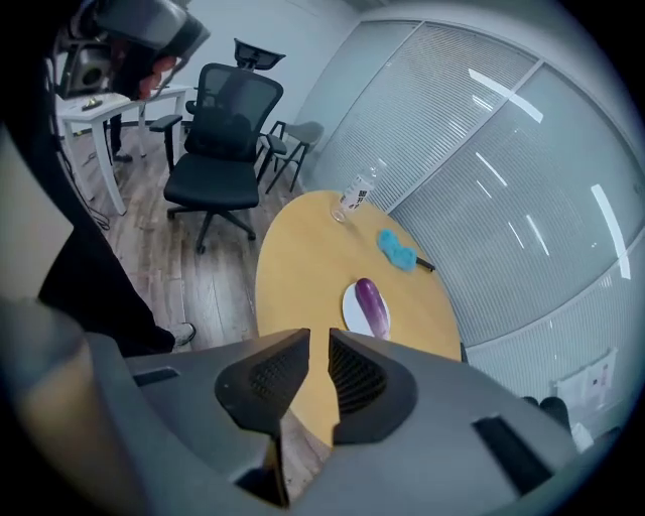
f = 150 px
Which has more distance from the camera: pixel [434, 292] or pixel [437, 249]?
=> pixel [437, 249]
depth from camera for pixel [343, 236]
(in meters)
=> 0.475
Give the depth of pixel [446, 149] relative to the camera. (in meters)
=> 0.664
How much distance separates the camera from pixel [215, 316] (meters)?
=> 0.730
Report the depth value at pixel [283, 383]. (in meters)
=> 0.079
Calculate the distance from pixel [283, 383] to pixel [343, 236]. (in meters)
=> 0.431
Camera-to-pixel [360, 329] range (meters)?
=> 0.307
